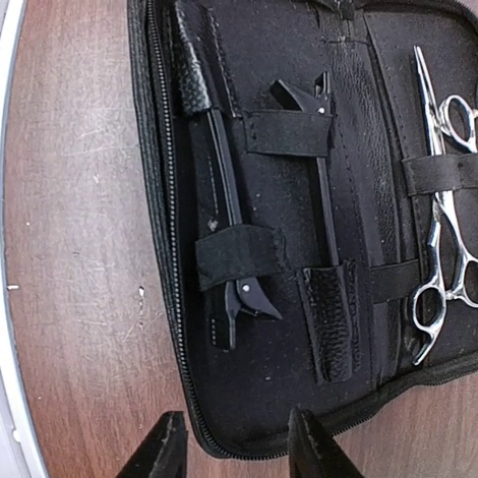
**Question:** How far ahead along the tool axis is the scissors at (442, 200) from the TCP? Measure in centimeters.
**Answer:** 8.2 centimeters

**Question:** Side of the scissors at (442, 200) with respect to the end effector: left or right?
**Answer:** right

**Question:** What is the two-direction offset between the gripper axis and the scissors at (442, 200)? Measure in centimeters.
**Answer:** 10.2 centimeters to the right, 4.6 centimeters up

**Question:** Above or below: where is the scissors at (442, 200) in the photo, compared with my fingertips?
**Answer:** above

